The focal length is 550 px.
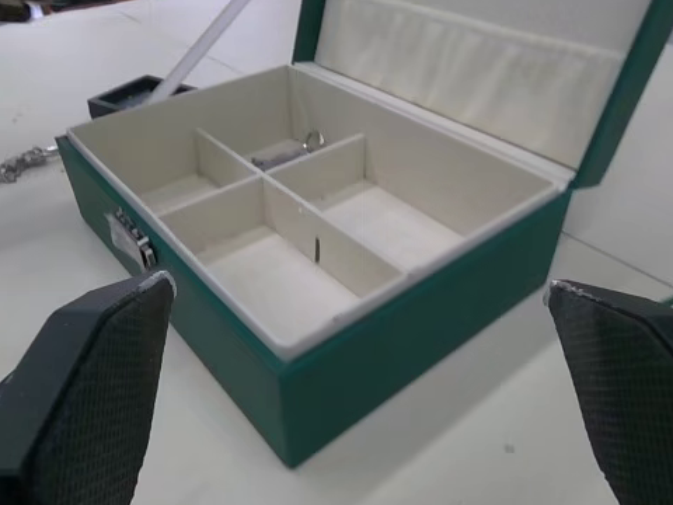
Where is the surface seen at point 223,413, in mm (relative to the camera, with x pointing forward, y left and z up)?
(229, 48, -67)

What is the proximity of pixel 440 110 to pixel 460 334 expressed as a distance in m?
0.147

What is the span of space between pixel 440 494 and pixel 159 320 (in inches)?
6.04

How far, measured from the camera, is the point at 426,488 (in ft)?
0.674

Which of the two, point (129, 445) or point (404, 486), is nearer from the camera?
point (129, 445)

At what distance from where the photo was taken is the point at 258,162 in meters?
0.380

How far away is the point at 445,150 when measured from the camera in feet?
1.019

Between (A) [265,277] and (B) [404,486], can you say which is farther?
(A) [265,277]

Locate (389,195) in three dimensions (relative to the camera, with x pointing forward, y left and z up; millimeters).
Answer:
(353, -33, 36)

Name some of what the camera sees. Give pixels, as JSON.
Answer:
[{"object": "small chain", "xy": [311, 139]}]

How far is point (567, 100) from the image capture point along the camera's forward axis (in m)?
0.276

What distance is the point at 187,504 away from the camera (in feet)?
0.651

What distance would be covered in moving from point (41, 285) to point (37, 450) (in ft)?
0.890

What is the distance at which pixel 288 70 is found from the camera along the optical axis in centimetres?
38.7

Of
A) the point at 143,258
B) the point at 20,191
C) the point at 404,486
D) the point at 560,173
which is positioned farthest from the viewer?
the point at 20,191

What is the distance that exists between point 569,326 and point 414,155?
0.240m

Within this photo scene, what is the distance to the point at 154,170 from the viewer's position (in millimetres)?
349

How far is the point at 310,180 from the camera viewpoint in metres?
0.336
